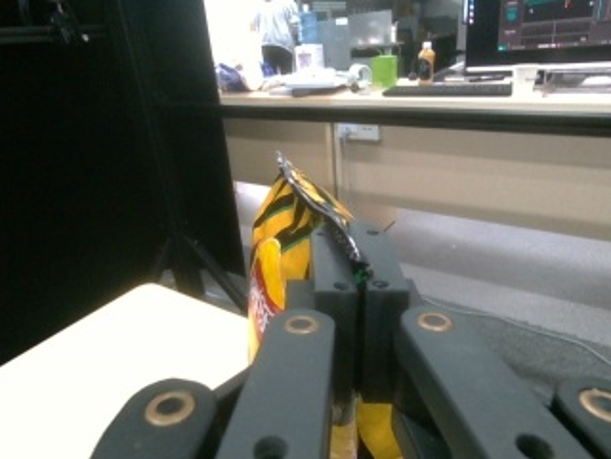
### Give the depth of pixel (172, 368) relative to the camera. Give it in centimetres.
48.8 centimetres or so.

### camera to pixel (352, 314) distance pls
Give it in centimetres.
It's 8.2 centimetres away.

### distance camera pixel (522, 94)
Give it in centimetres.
Depth: 124.8 centimetres.

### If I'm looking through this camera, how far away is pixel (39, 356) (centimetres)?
Close to 52.6 centimetres.

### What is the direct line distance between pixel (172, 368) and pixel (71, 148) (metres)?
roughly 1.048 metres

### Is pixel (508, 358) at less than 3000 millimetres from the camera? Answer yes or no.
Yes

